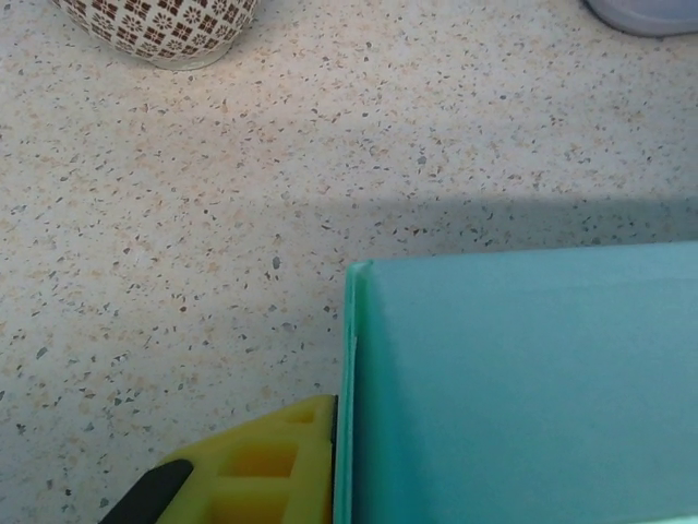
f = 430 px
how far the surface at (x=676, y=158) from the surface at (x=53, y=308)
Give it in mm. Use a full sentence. The segment joining the surface at (x=676, y=158) and the surface at (x=53, y=308) has a length of 291 millimetres.
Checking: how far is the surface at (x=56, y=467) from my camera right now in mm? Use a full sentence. Seen from the camera, the surface at (x=56, y=467) lies at a depth of 144 millimetres.
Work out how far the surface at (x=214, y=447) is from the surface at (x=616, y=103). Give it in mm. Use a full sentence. Going straight from the surface at (x=214, y=447) to the surface at (x=616, y=103) covers 252 millimetres.
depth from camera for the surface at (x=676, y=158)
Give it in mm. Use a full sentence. The range from the camera to the surface at (x=676, y=158) is 207 millimetres.
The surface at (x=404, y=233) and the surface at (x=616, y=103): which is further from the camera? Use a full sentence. Of the surface at (x=404, y=233) and the surface at (x=616, y=103), the more remote from the camera is the surface at (x=616, y=103).
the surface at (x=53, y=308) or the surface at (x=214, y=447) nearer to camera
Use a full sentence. Between the surface at (x=53, y=308) and the surface at (x=214, y=447), the one closer to the camera is the surface at (x=214, y=447).
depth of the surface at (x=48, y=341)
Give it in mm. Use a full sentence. The photo places the surface at (x=48, y=341) at a depth of 163 millimetres.
